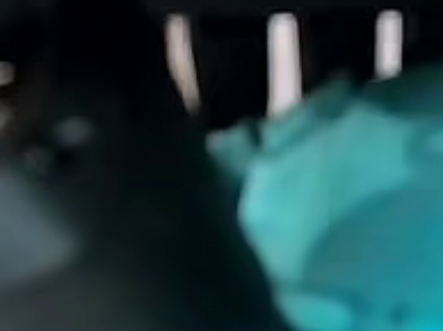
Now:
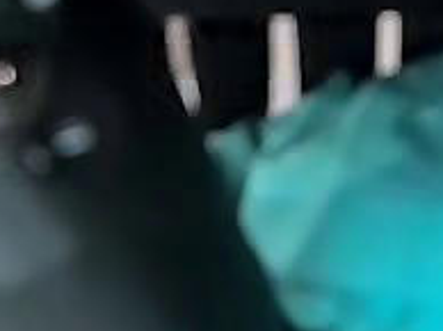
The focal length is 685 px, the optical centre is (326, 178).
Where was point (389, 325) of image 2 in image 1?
moved
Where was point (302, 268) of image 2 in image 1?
moved
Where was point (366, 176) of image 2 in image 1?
moved
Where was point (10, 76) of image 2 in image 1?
on the gripper
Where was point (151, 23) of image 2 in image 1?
on the gripper
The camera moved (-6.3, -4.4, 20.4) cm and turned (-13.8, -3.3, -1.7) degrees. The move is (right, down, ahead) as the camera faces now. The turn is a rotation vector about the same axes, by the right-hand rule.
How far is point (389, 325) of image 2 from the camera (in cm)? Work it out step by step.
Same point in image 1: it moved, so can't triangulate
Estimated depth ≈ 8.8 cm
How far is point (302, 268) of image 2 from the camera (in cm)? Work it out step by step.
Same point in image 1: it moved, so can't triangulate
Estimated depth ≈ 9.1 cm
